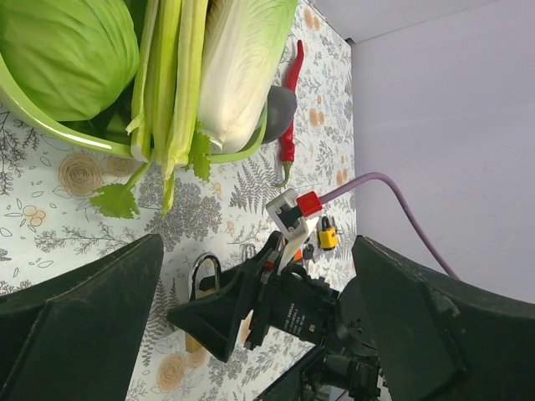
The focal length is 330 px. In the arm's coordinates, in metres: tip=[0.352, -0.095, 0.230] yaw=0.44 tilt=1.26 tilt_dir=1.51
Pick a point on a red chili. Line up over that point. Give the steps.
Red chili: pixel (287, 154)
Spot straight below the gripper: (45, 241)
Error right in the image ≈ 0.349 m
Error up in the image ≈ 0.146 m
Image right, in the arm's axes = (cos(yaw), sin(yaw)) = (cos(0.44), sin(0.44)) = (0.905, 0.426)
Image up, in the arm's axes = (-sin(yaw), cos(yaw)) = (-0.426, 0.905)
Move = error right * image right + error up * image up = 0.349 * (0.905, 0.426) + 0.146 * (-0.426, 0.905) = (0.254, 0.281) m
New position = tip + move = (0.352, -0.095) + (0.254, 0.281) = (0.606, 0.186) m
Length of the move = sqrt(0.254^2 + 0.281^2) = 0.379 m
Lined up to begin with (within 0.02 m)? 0.379 >= 0.02, so no
